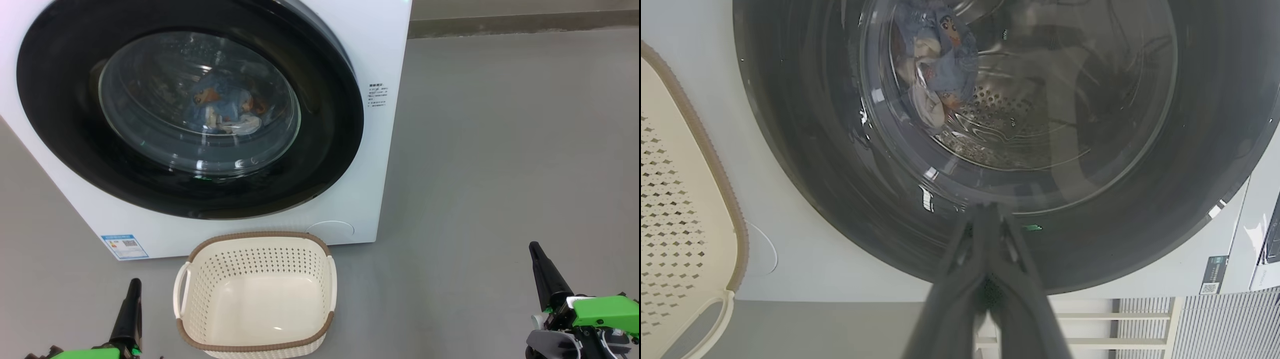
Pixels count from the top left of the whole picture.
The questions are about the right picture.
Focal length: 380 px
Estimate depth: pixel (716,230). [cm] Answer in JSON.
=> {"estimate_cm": 45.5}
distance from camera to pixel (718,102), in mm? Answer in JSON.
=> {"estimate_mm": 414}
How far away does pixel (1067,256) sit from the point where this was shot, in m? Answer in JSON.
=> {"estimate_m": 0.410}
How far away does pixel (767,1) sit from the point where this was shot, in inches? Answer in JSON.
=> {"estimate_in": 12.5}
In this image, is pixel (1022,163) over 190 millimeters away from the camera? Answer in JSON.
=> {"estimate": true}
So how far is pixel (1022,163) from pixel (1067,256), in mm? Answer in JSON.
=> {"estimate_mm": 116}
